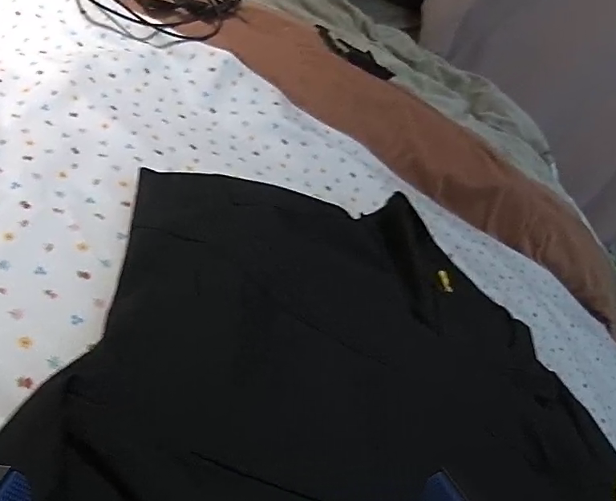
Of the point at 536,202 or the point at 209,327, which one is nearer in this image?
the point at 209,327

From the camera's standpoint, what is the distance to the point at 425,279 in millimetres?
429

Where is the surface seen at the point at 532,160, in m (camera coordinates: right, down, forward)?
(0.473, -0.198, 0.954)

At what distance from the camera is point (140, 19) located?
47.5cm

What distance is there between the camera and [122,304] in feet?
0.793

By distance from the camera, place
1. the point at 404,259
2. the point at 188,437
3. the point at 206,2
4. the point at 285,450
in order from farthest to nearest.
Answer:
the point at 206,2 → the point at 404,259 → the point at 285,450 → the point at 188,437

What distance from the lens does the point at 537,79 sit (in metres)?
1.331

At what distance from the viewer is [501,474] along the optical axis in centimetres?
32.3

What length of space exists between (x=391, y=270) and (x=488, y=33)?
1174 mm

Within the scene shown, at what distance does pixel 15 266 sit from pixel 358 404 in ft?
0.710

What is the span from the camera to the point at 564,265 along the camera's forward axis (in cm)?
72.2

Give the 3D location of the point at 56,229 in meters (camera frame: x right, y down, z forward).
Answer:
(-0.153, -0.017, 0.278)

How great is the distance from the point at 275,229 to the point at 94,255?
0.138 metres

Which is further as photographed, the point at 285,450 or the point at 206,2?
the point at 206,2

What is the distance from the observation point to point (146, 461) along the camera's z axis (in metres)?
0.187

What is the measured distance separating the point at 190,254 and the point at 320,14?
80.9 cm

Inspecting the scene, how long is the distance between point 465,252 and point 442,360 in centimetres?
24.6

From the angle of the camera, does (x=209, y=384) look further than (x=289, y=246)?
No

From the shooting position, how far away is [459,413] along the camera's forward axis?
13.50 inches

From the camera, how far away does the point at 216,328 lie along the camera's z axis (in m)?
0.264

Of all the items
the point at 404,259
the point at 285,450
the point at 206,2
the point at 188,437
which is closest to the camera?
the point at 188,437

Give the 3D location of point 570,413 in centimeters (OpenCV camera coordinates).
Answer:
(29.6, 16.3, 46.8)

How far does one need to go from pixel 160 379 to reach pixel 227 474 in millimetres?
54
